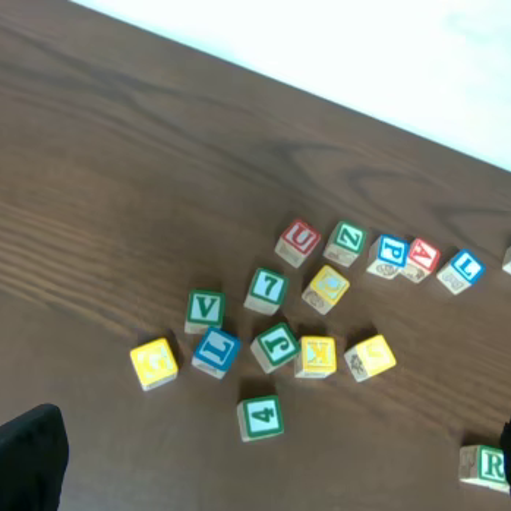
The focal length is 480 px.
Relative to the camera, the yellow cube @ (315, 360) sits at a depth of 41.2 cm.
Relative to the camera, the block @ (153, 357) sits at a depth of 38.1 cm.
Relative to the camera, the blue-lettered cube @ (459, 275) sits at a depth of 48.7 cm.
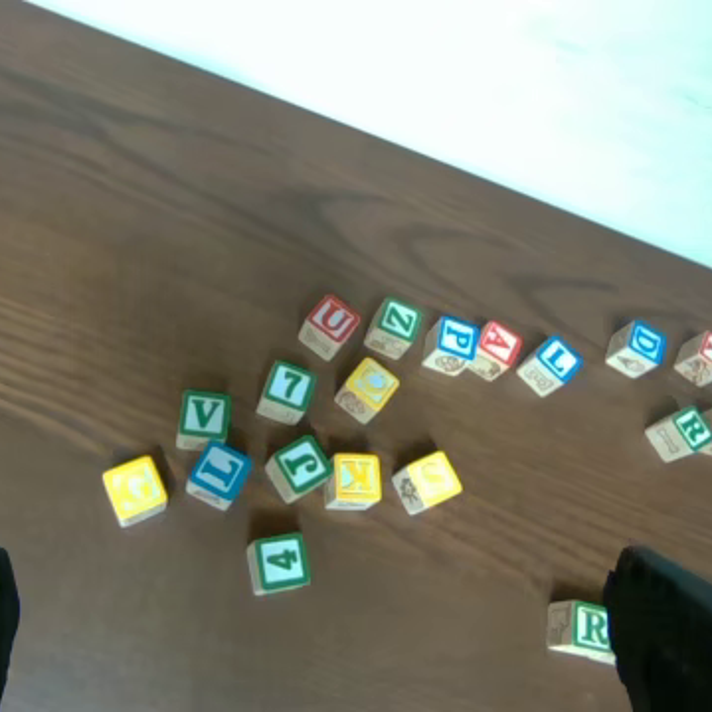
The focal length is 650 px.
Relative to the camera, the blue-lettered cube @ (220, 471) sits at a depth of 39.5 cm.
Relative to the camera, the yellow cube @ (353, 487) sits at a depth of 41.1 cm.
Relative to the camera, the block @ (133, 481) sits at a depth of 38.1 cm.
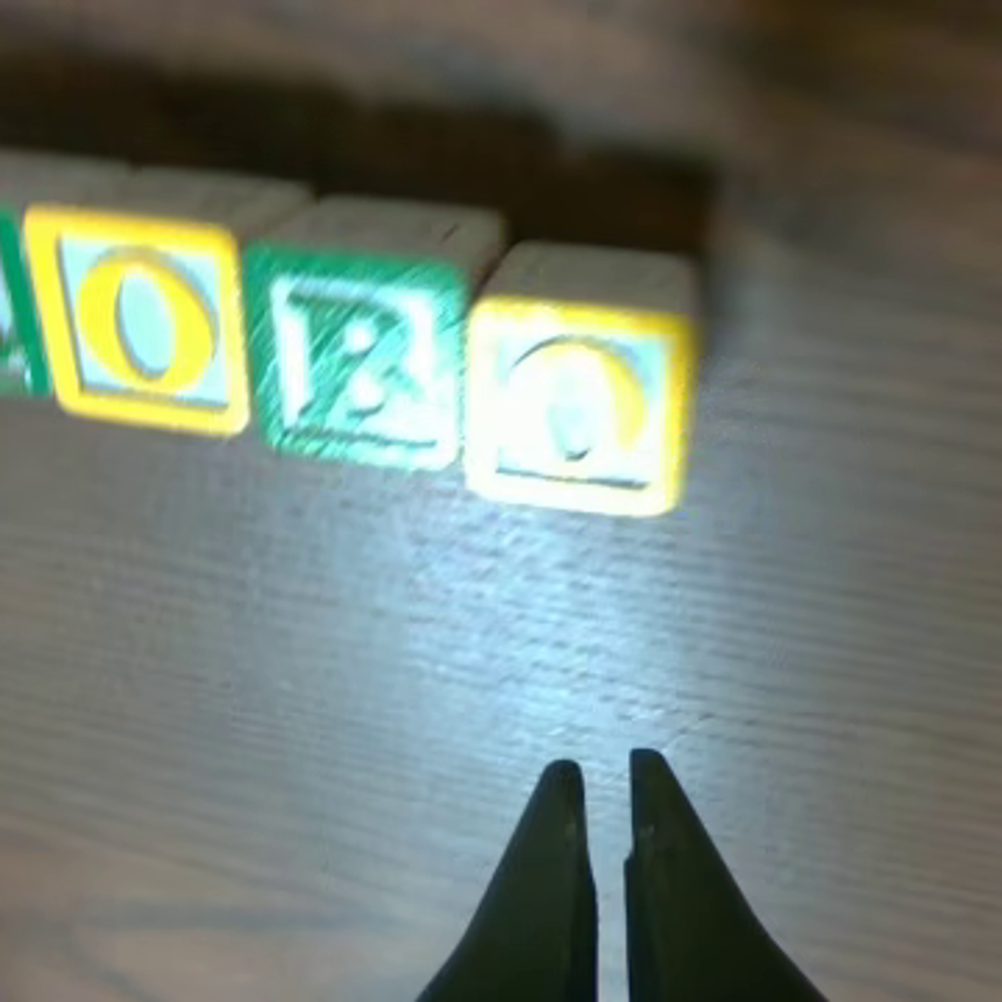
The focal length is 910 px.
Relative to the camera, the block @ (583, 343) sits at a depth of 11.8 cm.
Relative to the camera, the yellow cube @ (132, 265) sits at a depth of 11.9 cm.
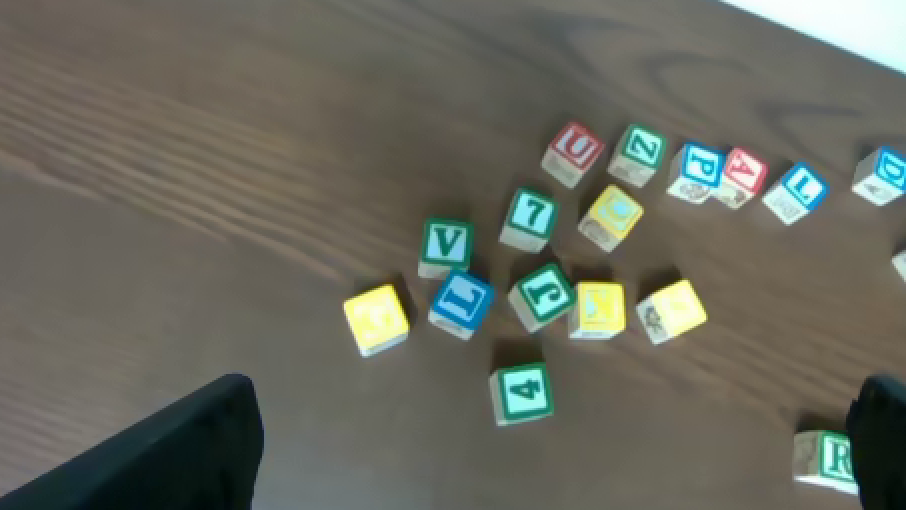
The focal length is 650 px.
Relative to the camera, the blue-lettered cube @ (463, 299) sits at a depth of 39.5 cm.
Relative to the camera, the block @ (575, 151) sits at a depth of 45.7 cm.
